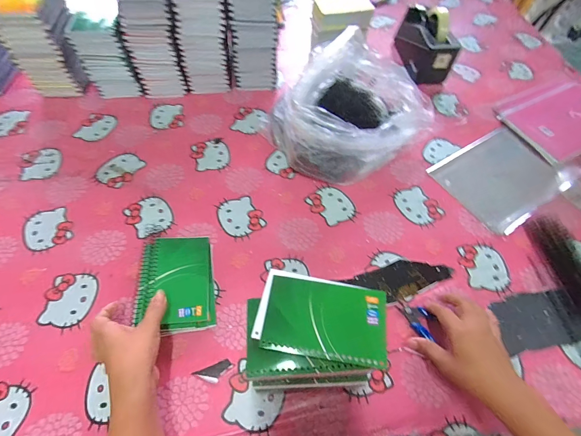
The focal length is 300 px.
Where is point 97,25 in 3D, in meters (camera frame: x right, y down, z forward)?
(-0.360, -0.360, 0.561)

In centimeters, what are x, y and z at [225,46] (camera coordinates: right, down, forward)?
(-13.1, -34.7, 60.9)

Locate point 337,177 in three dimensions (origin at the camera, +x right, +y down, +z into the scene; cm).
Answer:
(8.4, -7.4, 54.0)

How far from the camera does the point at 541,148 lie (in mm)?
612

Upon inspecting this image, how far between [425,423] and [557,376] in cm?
19.2

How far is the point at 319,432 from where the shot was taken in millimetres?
364

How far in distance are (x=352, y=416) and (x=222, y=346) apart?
18.8 centimetres

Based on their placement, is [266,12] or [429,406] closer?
[429,406]

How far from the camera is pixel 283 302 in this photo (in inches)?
13.14

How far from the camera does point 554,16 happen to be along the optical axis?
3.779 ft

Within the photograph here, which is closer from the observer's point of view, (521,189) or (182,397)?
(182,397)

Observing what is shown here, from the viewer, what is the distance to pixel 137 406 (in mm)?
298

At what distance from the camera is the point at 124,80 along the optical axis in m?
0.65

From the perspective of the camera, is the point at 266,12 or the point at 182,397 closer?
the point at 182,397

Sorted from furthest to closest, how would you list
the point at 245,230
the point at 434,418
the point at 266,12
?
1. the point at 266,12
2. the point at 245,230
3. the point at 434,418

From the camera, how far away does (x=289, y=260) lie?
48.4cm

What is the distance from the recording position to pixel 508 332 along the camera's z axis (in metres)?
0.43

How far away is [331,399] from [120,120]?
0.66 meters

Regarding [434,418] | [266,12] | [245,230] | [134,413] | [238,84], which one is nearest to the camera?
[134,413]

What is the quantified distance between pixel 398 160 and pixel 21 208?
2.267 feet

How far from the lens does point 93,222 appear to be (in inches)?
20.07

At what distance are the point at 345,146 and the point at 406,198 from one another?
0.508 feet

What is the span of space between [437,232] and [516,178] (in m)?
0.21
